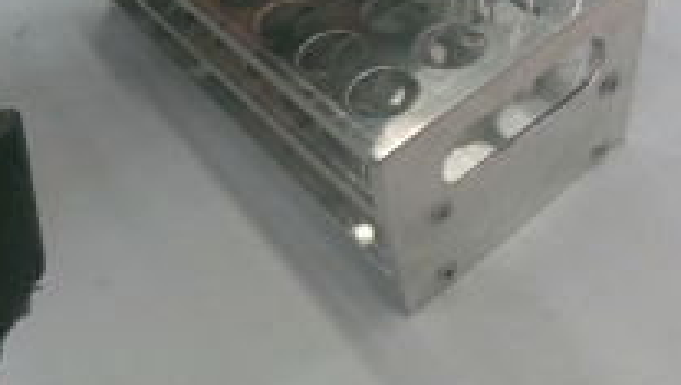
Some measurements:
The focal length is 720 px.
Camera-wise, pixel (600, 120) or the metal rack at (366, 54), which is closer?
metal rack at (366, 54)
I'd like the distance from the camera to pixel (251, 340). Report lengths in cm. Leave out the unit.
23.0
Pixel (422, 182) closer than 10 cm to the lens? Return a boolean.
false
